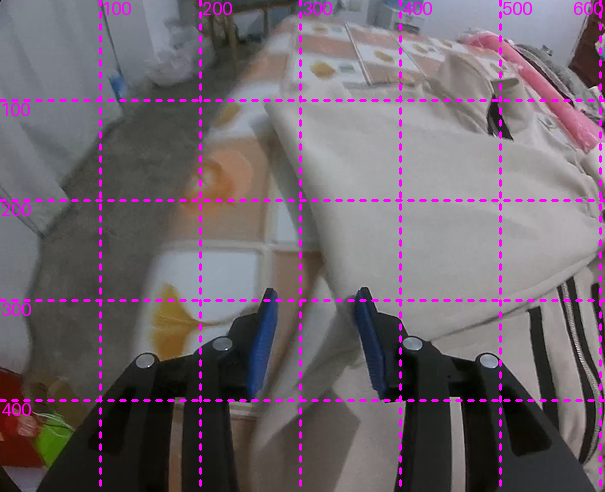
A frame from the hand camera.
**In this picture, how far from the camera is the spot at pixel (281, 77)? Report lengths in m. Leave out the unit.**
0.251

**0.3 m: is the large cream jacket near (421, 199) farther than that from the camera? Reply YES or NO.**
NO

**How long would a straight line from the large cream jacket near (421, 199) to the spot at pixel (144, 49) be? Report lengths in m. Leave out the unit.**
1.745

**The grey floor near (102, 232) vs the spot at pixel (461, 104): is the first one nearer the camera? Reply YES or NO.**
NO

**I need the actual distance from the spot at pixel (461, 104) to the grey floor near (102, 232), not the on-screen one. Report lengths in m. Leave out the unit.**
1.006

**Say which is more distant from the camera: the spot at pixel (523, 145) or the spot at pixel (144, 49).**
spot at pixel (144, 49)

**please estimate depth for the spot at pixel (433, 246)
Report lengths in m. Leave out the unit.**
0.133

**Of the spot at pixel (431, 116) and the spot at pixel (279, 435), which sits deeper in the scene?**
spot at pixel (431, 116)

